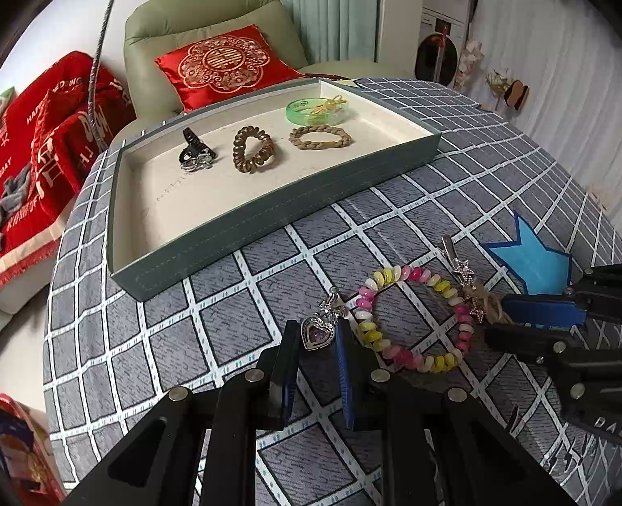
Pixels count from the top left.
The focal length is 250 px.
Q: Who's closer to the camera, the point at 283,357 or the point at 242,152?
A: The point at 283,357
Q: Who's closer to the camera, the point at 198,132 or the checked grey cloth @ 218,310?
A: The checked grey cloth @ 218,310
Q: From this vantage point, how far off is the silver heart-shaped charm @ 317,334, in cm?
A: 12.5 centimeters
Q: Depth to the point at 386,282, please. (in cm)
A: 14.3 centimeters
Q: Does the gap between the lens and the point at 188,340 exceed 6 centimeters?
A: Yes
Q: Distance of the point at 469,323 from the lens, in cm?
A: 12.0 centimeters
Q: Depth to the point at 498,304, please. (in cm)
A: 11.7 centimeters
